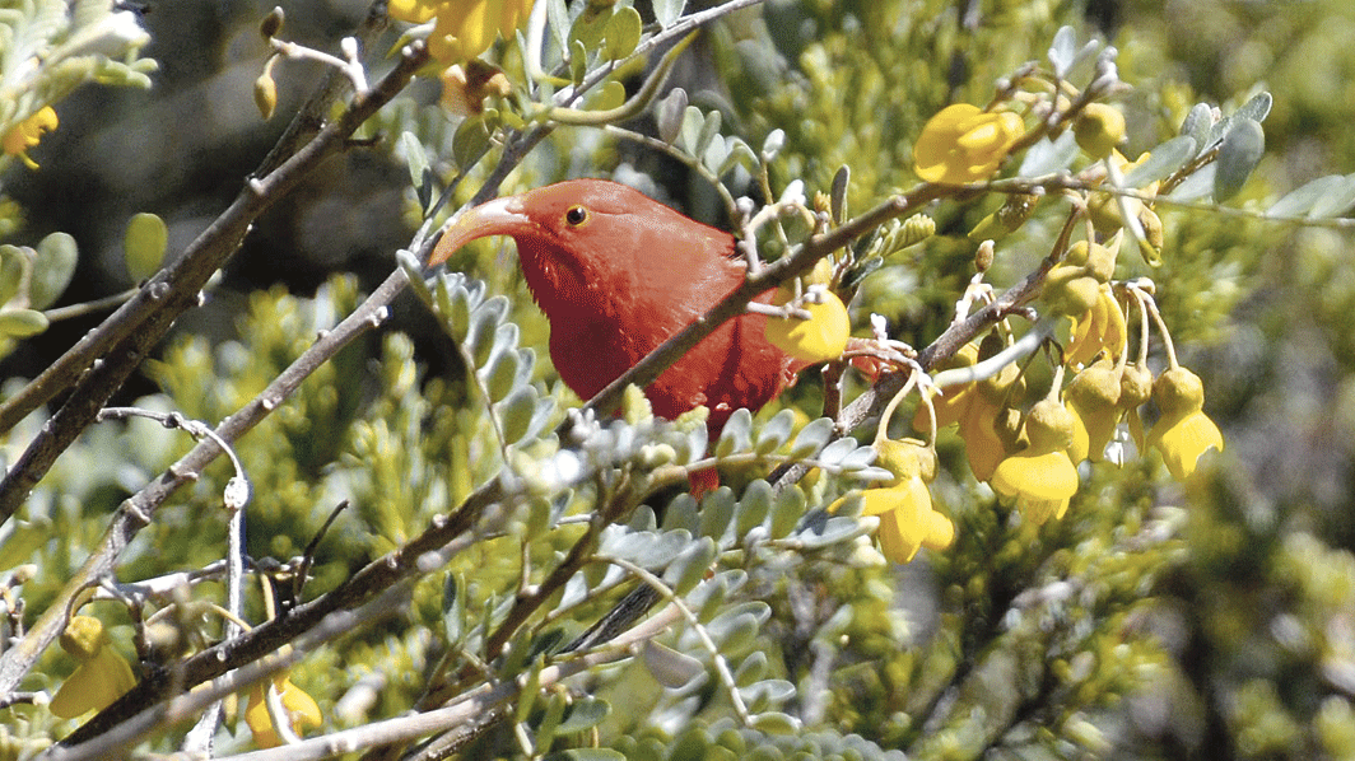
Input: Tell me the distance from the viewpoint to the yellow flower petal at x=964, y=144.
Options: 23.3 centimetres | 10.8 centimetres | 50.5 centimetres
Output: 50.5 centimetres
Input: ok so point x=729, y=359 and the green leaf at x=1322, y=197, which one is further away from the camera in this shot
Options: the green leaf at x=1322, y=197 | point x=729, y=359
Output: point x=729, y=359
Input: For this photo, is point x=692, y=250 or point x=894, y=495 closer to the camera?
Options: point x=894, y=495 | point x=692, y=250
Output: point x=894, y=495
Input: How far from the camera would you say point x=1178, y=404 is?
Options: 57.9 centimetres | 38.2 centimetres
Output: 57.9 centimetres
